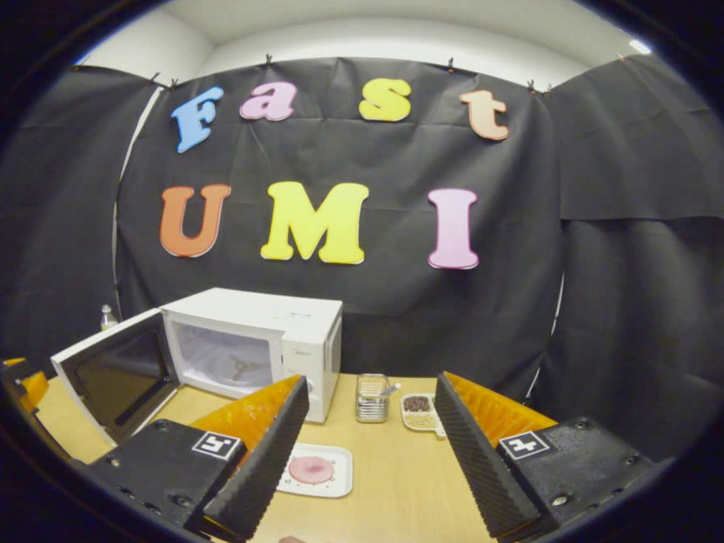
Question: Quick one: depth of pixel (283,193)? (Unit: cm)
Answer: approximately 84.0 centimetres

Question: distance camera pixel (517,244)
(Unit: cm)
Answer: approximately 78.6 centimetres

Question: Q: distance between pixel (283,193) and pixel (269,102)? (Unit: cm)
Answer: approximately 46.4 centimetres

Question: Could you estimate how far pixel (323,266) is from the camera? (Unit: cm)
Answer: approximately 84.6 centimetres

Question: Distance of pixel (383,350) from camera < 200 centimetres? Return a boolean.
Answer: true

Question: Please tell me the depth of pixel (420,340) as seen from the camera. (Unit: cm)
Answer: approximately 82.4 centimetres

